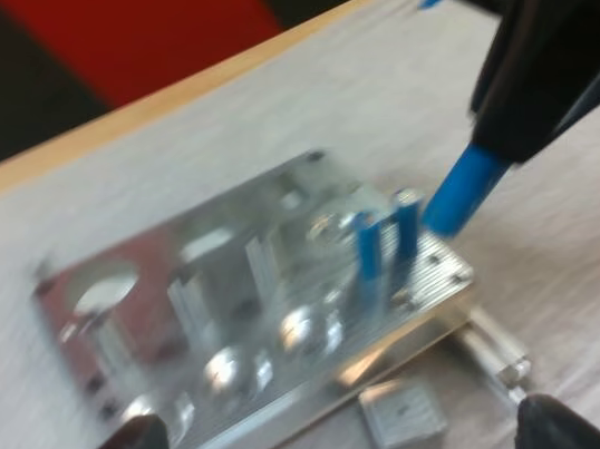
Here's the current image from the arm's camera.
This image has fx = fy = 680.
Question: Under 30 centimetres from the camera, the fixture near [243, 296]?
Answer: no

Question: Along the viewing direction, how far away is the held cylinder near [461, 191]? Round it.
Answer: 25 centimetres

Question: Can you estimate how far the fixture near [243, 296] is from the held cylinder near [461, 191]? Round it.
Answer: 22 centimetres

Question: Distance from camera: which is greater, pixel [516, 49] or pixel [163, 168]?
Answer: pixel [163, 168]

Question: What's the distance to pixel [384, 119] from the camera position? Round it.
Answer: 66 centimetres

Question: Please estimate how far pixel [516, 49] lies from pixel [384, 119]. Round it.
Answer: 45 centimetres

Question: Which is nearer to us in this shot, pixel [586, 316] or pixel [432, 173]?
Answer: pixel [586, 316]

